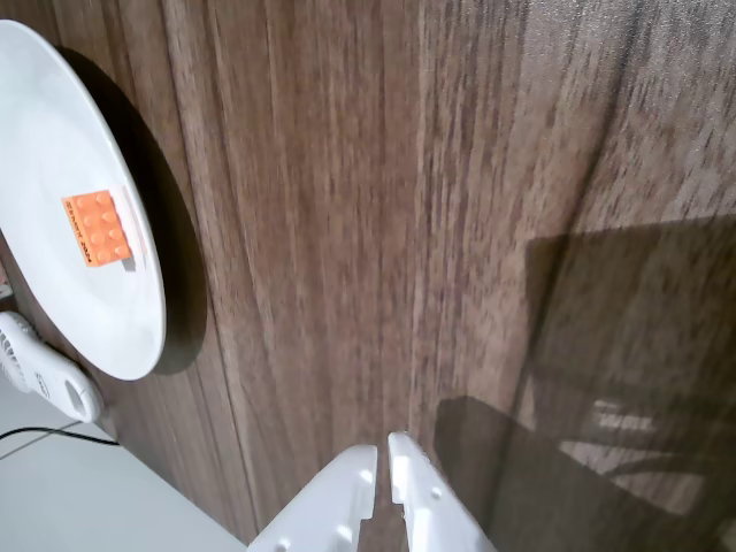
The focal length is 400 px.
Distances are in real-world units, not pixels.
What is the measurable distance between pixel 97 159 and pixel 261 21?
120 mm

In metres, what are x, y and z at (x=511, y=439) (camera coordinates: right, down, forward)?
(0.054, 0.043, 0.124)

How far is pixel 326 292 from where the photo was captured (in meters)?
0.149

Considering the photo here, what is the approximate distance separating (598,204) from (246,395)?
6.93 inches

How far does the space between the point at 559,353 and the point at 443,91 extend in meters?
0.074

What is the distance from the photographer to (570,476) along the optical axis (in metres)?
0.117

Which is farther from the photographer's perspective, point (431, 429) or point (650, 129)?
point (431, 429)

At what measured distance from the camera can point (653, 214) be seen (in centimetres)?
8.4

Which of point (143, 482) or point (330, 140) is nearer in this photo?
point (330, 140)

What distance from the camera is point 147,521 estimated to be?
35.8 cm

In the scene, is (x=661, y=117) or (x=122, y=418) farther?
(x=122, y=418)

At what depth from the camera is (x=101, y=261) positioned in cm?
19.8

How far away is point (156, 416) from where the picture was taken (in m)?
0.300

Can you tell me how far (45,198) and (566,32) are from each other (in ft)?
0.948

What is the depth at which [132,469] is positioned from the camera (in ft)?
1.296

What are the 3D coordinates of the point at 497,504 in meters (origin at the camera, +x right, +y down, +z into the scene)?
(0.055, 0.069, 0.137)

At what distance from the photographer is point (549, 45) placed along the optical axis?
8.4 cm

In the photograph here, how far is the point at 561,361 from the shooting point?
106 mm

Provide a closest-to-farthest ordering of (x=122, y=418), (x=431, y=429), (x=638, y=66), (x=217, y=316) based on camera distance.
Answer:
(x=638, y=66) → (x=431, y=429) → (x=217, y=316) → (x=122, y=418)

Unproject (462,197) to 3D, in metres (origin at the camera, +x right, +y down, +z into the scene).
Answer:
(0.034, -0.028, 0.106)

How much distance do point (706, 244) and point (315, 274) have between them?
0.108 metres

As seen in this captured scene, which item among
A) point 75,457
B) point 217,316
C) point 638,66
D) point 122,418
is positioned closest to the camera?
point 638,66

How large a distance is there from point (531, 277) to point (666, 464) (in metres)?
0.057
